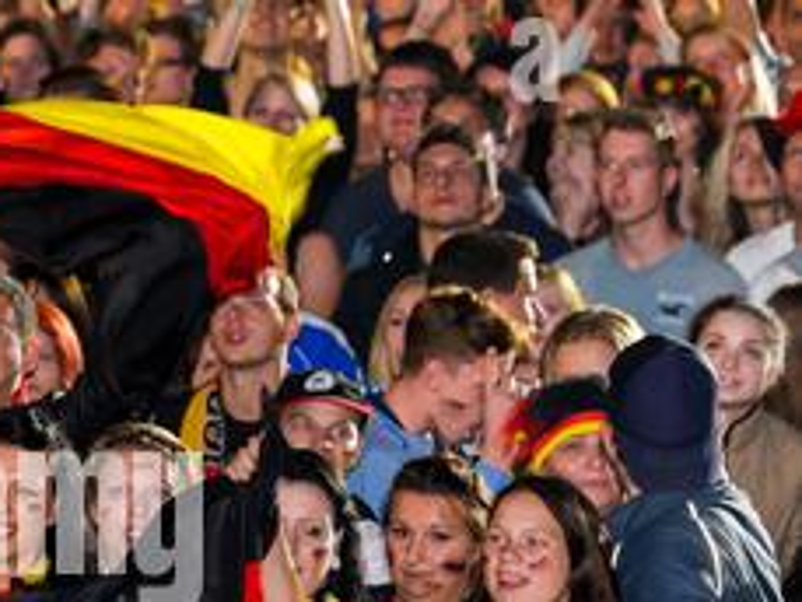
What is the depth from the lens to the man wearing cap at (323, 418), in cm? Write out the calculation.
Edges: (277, 394), (361, 446)
True size across the line of sight ≈ 26.2 cm
Size in pixels = √((361 - 277)² + (446 - 394)²) = 99 px
Focal length ≈ 4230 px
Depth = focal length × true size / size in pixels = 4230 × 26.2 / 99 = 1119.5 cm
